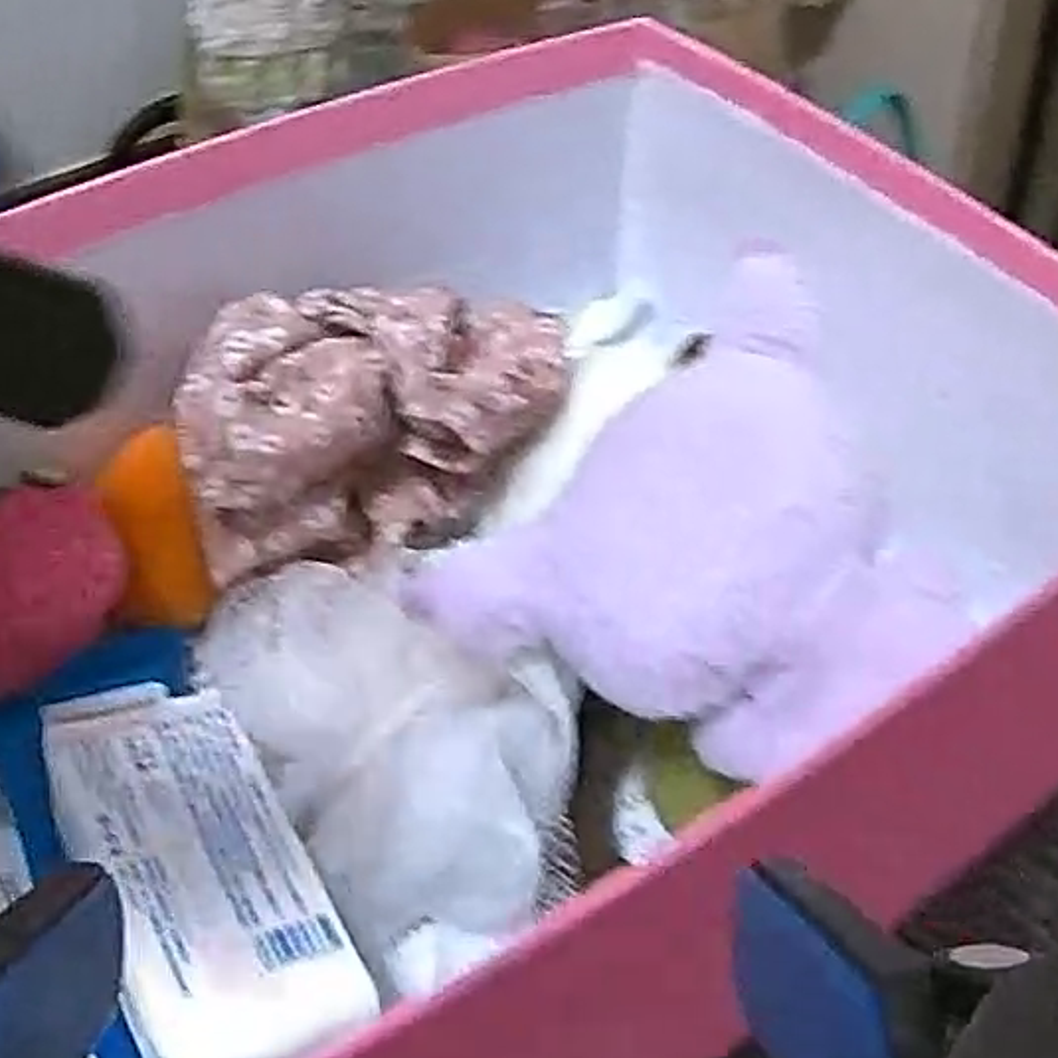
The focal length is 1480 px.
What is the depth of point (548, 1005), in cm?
20.2
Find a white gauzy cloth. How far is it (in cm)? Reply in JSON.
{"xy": [426, 754], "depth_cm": 29.7}
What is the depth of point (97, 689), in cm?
32.7
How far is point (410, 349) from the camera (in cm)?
31.9
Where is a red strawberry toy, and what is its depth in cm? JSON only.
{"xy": [0, 586], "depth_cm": 31.3}
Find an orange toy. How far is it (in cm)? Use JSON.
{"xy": [159, 527], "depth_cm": 33.7}
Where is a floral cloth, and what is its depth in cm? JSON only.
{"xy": [366, 398], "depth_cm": 32.0}
